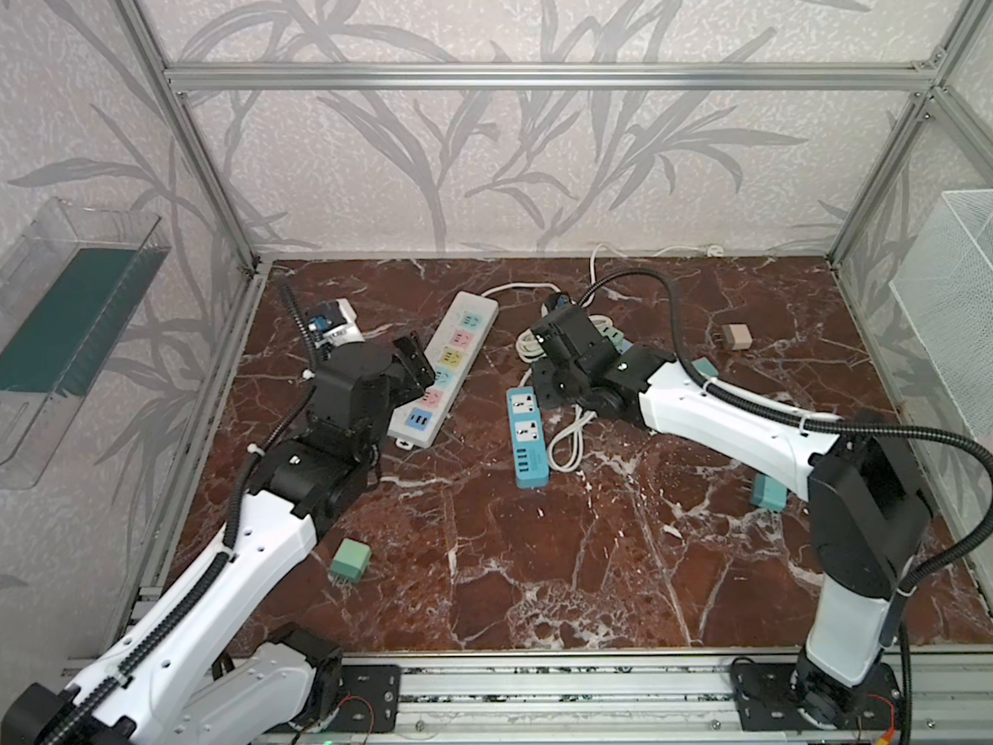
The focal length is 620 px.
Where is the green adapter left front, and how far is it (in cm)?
(351, 561), 84.7 cm
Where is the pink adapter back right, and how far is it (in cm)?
(738, 337), 109.7 cm
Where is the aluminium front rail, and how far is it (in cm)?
(379, 701), 74.9 cm
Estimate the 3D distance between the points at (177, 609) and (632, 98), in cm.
92.4
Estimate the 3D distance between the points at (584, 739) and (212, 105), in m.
1.07
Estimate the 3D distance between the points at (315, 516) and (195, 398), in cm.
69.5
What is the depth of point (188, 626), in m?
0.44
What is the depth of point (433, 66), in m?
0.97
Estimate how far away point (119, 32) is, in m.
0.89
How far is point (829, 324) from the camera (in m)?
1.15
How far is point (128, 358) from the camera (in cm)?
92.4
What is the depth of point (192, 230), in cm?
109.9
